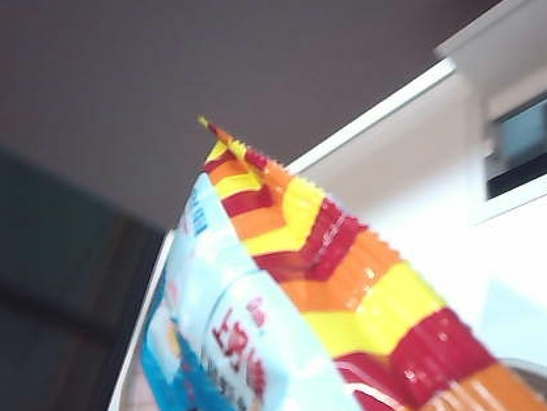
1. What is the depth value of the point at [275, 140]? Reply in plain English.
Seen from the camera, the point at [275, 140] lies at a depth of 54.4cm.
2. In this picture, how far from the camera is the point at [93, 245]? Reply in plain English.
From the lens, the point at [93, 245] is about 304.6cm away.
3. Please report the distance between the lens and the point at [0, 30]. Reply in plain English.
The z-distance from the camera to the point at [0, 30] is 47.9cm.
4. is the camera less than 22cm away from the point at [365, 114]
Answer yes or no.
no
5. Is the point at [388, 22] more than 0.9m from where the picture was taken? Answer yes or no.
no
